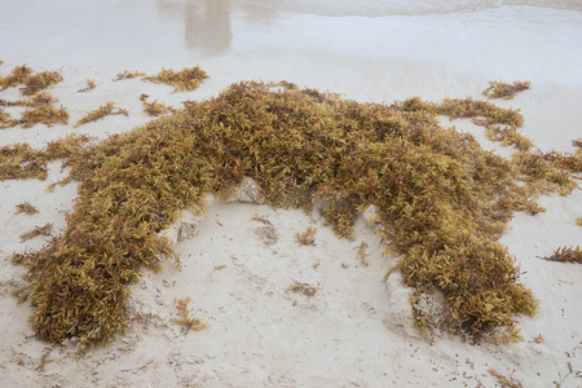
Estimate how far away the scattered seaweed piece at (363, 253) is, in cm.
425.8
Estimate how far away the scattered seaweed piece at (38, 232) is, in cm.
430.9
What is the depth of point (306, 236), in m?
4.414
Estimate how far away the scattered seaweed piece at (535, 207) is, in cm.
502.7
